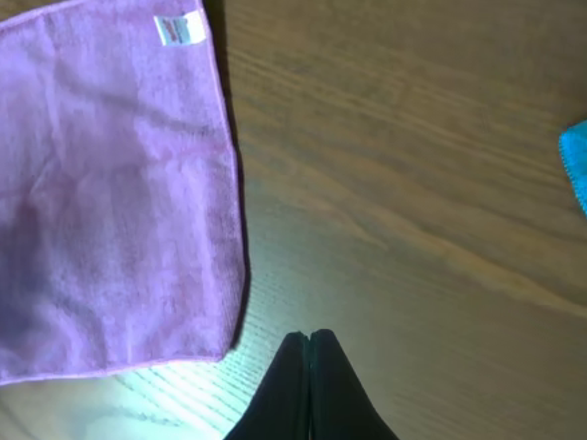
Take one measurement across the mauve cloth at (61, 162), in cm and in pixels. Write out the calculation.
Real span ≈ 29.8 cm
Edges: (33, 11), (102, 374)
Span in the image = √((102 − 33)² + (374 − 11)²) = 369 px
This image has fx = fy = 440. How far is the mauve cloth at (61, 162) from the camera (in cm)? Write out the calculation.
Depth = focal length × real span / span in the image = 440 × 29.8 / 369 = 35.5 cm
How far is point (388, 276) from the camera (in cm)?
29.0
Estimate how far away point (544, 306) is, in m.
0.269
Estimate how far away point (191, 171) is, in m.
0.320
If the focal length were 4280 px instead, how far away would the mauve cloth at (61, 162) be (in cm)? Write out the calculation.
Depth = focal length × real span / span in the image = 4280 × 29.8 / 369 = 345.6 cm
